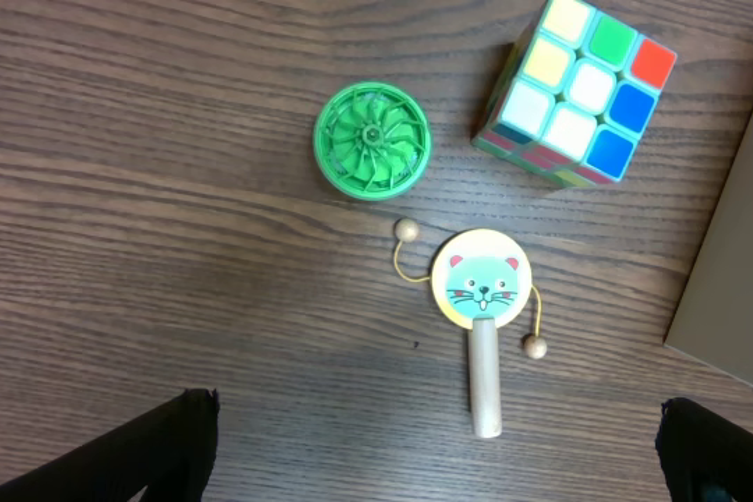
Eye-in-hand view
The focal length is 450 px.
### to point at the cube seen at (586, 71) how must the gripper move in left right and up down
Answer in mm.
56 mm to the right; 58 mm up

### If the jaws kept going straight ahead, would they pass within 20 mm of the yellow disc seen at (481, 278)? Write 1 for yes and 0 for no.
0

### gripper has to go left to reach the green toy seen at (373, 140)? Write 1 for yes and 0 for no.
1

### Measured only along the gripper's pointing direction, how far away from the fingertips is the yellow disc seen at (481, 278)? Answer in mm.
124 mm

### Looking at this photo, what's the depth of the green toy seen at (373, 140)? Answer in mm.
197 mm

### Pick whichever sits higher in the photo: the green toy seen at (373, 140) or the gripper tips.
the green toy seen at (373, 140)

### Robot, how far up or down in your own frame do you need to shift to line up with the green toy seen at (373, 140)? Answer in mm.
29 mm up

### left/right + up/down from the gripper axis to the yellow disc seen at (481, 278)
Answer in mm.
20 mm to the right; 37 mm down

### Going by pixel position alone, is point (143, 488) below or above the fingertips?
below

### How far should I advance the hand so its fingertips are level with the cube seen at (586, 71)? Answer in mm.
115 mm

